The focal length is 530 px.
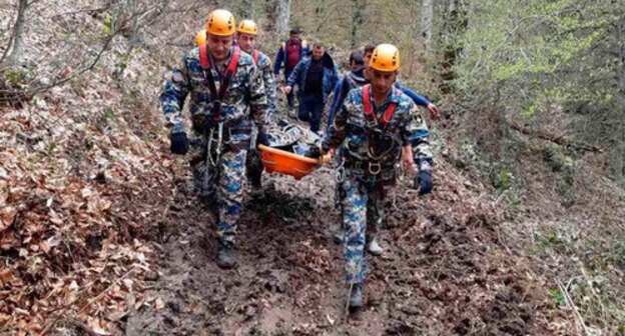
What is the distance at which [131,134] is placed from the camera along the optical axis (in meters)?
7.18

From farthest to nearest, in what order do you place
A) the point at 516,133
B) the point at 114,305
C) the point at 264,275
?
the point at 516,133 > the point at 264,275 > the point at 114,305

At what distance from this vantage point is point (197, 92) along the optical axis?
5.15 meters

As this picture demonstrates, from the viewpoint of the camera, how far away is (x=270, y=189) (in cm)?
675

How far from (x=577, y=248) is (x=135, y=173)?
5.85 m

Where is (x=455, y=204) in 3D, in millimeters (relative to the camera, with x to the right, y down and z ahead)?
(2003, 513, 7395)

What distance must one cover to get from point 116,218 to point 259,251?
1.49 metres

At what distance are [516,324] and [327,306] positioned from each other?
172 cm

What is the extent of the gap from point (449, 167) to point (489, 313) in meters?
4.96

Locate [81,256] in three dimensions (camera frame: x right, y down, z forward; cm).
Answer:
(-200, 77, 457)

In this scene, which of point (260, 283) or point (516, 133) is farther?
point (516, 133)

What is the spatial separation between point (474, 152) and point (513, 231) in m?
3.72

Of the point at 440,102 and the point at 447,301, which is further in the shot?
the point at 440,102

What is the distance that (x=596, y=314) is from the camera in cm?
539

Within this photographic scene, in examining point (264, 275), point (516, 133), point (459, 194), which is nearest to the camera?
point (264, 275)

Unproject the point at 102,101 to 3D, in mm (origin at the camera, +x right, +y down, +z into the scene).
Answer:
(-2936, -932, 7371)

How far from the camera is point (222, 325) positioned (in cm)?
438

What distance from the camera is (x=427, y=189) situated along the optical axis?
174 inches

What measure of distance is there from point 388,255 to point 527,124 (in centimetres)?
810

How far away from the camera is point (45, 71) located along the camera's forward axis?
6.88 meters

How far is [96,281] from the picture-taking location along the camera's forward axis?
4.40 metres

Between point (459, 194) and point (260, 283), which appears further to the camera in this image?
point (459, 194)

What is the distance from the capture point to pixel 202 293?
15.6ft
